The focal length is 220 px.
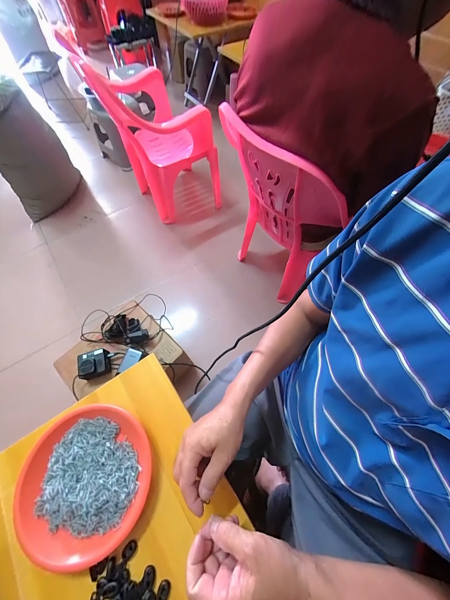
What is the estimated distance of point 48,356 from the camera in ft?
3.273

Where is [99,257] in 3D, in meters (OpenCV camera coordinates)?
(-0.683, -0.234, 1.206)

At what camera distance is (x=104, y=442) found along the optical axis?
0.365 m

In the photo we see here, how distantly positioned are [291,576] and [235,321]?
3.207ft

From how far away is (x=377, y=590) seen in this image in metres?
0.240

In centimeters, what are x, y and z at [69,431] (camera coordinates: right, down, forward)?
(-26.0, 22.0, 36.9)

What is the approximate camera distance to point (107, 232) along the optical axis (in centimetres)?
127.2

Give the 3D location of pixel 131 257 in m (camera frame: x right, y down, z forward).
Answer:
(-0.525, -0.240, 1.242)

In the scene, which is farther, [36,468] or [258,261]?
[258,261]

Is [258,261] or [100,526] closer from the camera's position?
[100,526]

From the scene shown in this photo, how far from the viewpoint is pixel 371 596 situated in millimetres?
237

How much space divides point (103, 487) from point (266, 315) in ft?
3.224

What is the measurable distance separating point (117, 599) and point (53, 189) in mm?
1675

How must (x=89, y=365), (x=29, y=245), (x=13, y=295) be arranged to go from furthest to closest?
(x=29, y=245) > (x=13, y=295) > (x=89, y=365)

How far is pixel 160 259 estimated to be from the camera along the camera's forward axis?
121.8 centimetres

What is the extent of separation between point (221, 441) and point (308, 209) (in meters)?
0.540

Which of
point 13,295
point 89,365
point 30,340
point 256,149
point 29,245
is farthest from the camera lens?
point 29,245

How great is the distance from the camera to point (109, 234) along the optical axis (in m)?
1.267

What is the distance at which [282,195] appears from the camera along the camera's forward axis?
58.4 centimetres

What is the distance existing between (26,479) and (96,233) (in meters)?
1.210

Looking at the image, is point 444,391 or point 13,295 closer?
point 444,391

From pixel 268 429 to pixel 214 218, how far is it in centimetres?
113.0

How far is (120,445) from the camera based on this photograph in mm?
368
